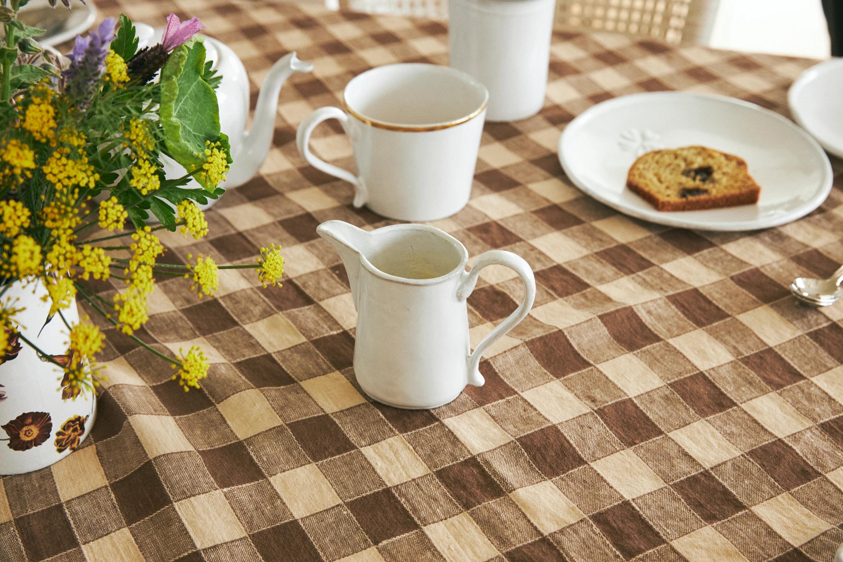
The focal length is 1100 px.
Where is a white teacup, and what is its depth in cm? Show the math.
Pixel: (407, 138)
Opposite edges: (301, 153), (481, 128)
Apparent size = sqrt((481 - 301)^2 + (153 - 128)^2) = 182 px
Real size ≈ 13.0 cm
Depth = focal length * real size / apparent size = 1100 * 13.0 / 182 = 78.6 cm
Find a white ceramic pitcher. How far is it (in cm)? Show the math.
Pixel: (417, 310)
Opposite edges: (389, 228), (448, 401)
Apparent size = sqrt((448 - 389)^2 + (401 - 228)^2) = 183 px
Real size ≈ 10.6 cm
Depth = focal length * real size / apparent size = 1100 * 10.6 / 183 = 63.7 cm
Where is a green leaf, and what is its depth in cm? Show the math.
Pixel: (188, 108)
Opposite edges: (185, 44), (201, 185)
Apparent size = sqrt((201 - 185)^2 + (185 - 44)^2) = 142 px
Real size ≈ 7.1 cm
Depth = focal length * real size / apparent size = 1100 * 7.1 / 142 = 55.0 cm
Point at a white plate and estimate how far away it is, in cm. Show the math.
Pixel: (708, 127)
Opposite edges: (561, 137), (832, 175)
Apparent size = sqrt((832 - 561)^2 + (175 - 137)^2) = 274 px
Real size ≈ 21.6 cm
Depth = focal length * real size / apparent size = 1100 * 21.6 / 274 = 86.7 cm
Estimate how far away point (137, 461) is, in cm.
62.1
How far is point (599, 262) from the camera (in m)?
0.765
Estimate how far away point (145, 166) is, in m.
0.544
